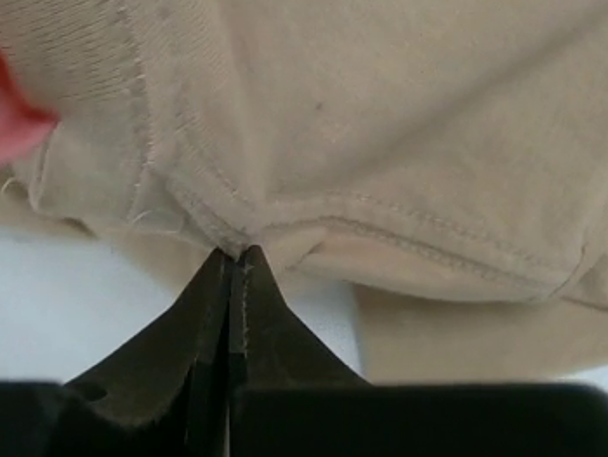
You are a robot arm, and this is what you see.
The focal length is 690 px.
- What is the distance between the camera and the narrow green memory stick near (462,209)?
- I can't find the narrow green memory stick in this picture.
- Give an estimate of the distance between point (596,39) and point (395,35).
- 5.7 cm
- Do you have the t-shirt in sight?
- yes
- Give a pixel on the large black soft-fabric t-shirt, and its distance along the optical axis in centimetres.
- I don't see the large black soft-fabric t-shirt anywhere in the frame.
